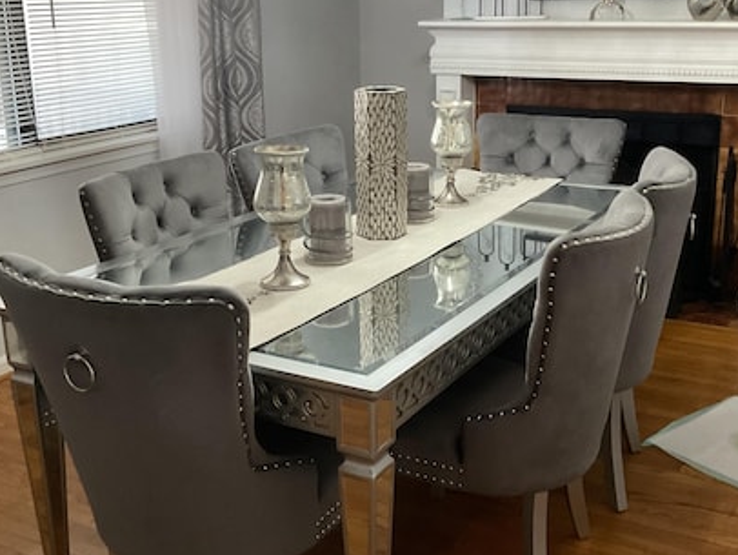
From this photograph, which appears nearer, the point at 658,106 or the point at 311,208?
the point at 311,208

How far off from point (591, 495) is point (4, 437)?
1849 millimetres

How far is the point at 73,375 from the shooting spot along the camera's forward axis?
162 cm

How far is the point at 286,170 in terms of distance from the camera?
2.06 metres

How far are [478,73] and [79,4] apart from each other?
70.0 inches

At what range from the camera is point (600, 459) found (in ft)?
9.54

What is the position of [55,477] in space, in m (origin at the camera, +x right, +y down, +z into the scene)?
(-0.71, 0.45, 2.22)

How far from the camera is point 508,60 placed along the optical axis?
14.2 feet

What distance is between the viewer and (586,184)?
3.26m

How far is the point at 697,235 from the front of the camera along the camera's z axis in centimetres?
423

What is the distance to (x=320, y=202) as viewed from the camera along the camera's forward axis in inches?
92.1

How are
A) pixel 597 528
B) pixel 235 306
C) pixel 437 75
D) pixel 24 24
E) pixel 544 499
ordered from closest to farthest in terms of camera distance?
1. pixel 235 306
2. pixel 544 499
3. pixel 597 528
4. pixel 24 24
5. pixel 437 75

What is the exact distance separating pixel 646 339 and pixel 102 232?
144cm

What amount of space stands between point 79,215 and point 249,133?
0.90 meters

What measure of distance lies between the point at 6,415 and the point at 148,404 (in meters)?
1.92

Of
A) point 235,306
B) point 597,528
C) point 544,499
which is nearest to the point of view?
point 235,306

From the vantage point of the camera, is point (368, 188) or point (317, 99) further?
point (317, 99)

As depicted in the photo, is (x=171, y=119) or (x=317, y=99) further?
(x=317, y=99)

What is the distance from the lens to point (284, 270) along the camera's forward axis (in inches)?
86.1

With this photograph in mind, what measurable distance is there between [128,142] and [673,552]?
2677 mm

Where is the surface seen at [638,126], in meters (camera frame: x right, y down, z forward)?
(1.20, -0.67, 4.24)

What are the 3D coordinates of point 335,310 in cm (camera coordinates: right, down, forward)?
(-7, 7, 203)

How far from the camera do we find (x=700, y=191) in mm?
4199
